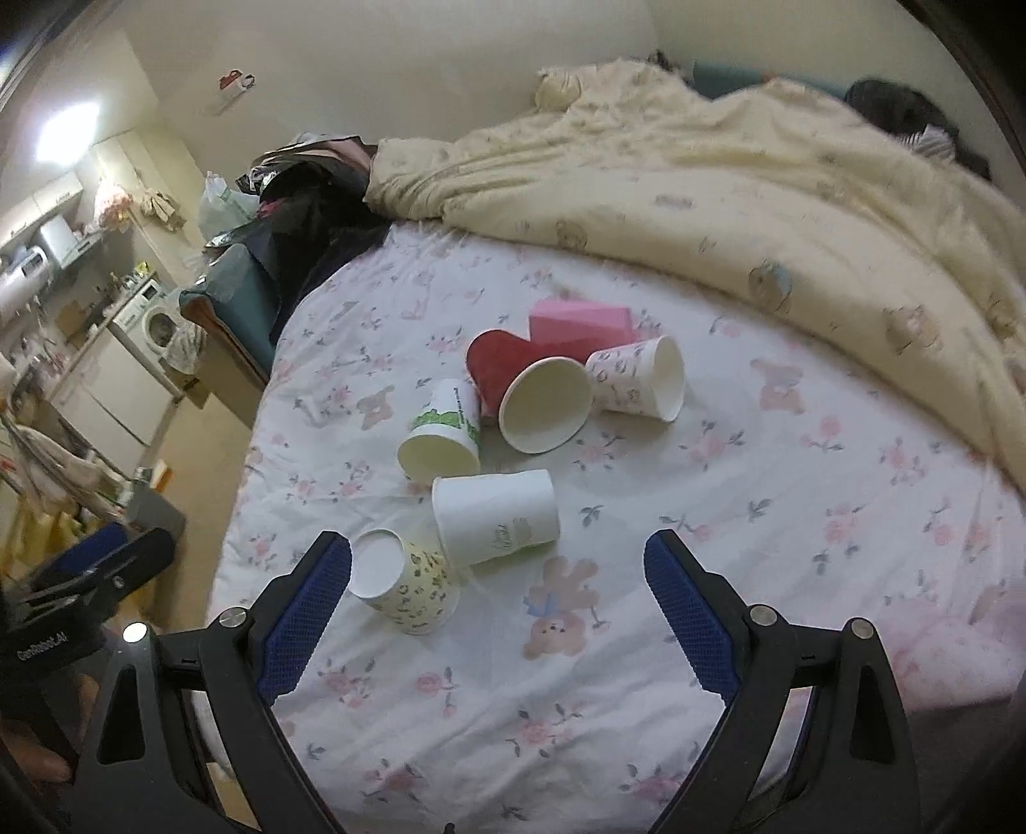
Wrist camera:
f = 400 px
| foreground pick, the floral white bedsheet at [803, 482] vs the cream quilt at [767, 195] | the floral white bedsheet |
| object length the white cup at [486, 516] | 8.0 centimetres |
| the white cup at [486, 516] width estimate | 5.7 centimetres |
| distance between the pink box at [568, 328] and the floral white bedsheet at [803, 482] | 25.0 centimetres |
